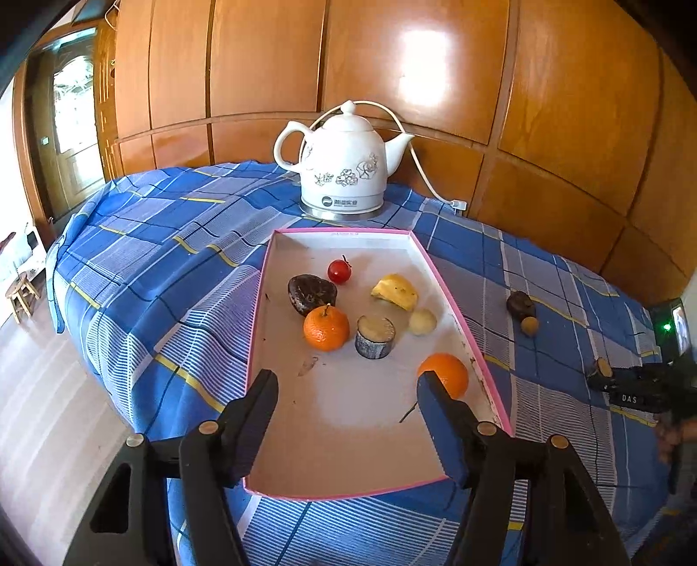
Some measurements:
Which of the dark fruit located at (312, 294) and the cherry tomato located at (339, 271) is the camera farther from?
cherry tomato

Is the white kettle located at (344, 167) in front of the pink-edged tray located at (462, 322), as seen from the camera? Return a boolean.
False

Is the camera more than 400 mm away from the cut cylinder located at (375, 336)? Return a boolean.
False

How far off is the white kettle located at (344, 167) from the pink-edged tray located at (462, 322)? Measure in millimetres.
277

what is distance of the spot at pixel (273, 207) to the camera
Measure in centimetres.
43.0

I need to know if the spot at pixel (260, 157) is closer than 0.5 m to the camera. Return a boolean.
False

